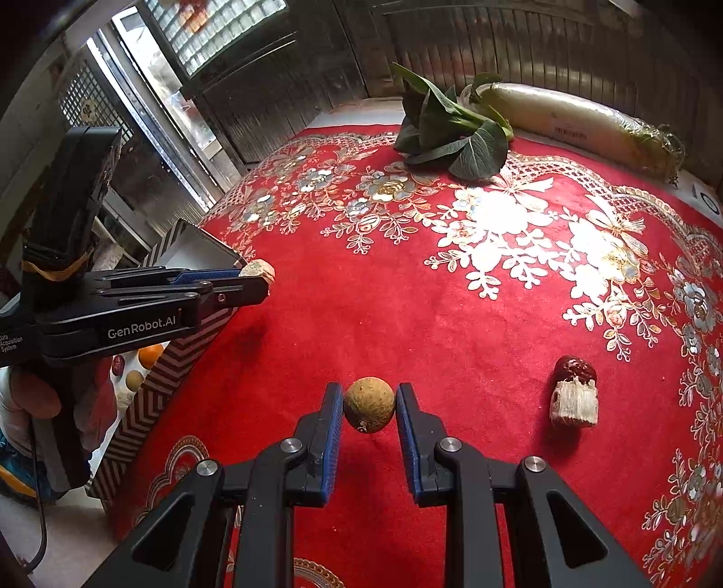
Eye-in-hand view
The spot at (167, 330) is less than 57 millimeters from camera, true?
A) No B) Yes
A)
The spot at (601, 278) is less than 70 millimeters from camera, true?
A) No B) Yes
A)
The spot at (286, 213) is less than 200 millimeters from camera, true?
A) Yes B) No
B)
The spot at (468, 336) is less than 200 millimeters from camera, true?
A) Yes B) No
A)
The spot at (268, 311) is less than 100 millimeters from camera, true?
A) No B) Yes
A)
